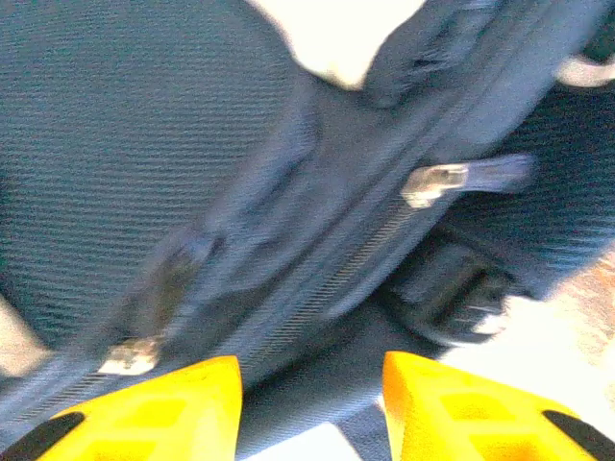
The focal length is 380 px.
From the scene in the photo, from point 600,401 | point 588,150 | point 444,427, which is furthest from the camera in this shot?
point 600,401

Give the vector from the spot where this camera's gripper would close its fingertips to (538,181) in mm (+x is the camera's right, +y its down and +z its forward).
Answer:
(77, -52, 33)

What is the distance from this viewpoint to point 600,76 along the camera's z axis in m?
0.12

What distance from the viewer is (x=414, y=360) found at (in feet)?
0.28

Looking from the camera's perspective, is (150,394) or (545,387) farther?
(545,387)

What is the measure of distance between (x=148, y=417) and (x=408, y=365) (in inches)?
2.15

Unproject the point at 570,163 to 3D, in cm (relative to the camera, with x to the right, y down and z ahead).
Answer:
(8.5, -2.2, 12.1)

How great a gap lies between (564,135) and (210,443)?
13.6 centimetres

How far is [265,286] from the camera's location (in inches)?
4.80

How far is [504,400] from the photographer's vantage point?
67 mm

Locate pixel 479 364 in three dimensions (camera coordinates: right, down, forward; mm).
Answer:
(81, 63, 175)

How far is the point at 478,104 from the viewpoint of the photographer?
0.12m

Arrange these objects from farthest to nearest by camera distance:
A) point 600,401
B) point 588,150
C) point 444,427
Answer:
point 600,401 → point 588,150 → point 444,427

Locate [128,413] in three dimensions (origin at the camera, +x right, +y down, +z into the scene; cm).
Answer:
(-3.3, 3.3, 6.8)

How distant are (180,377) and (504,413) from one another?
0.06m

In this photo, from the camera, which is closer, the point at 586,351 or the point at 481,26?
the point at 481,26

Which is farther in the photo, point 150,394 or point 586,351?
point 586,351

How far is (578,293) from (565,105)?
9.3 centimetres

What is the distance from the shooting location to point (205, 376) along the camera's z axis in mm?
79

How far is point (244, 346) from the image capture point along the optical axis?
0.409 feet

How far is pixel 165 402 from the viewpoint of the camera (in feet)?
0.23

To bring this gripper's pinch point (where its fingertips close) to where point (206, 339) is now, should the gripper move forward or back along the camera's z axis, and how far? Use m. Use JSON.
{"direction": "forward", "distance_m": 0.030}

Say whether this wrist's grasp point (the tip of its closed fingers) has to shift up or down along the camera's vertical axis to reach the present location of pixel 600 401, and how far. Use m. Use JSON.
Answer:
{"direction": "down", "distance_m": 0.040}

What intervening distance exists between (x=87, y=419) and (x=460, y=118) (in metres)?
0.12

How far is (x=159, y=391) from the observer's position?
7.2 cm

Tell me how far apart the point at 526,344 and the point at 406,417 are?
0.425 feet

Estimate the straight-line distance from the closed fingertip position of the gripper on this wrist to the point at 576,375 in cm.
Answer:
14.4
